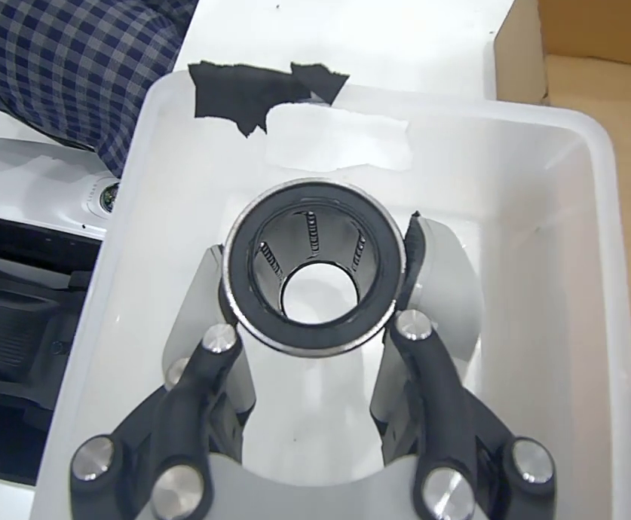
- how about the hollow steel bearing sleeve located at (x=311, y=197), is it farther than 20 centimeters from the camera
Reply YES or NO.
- NO
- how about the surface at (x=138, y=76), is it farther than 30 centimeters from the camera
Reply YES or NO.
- YES
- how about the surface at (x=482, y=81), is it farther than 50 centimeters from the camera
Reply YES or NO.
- NO
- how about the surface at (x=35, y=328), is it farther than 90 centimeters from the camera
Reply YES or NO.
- NO
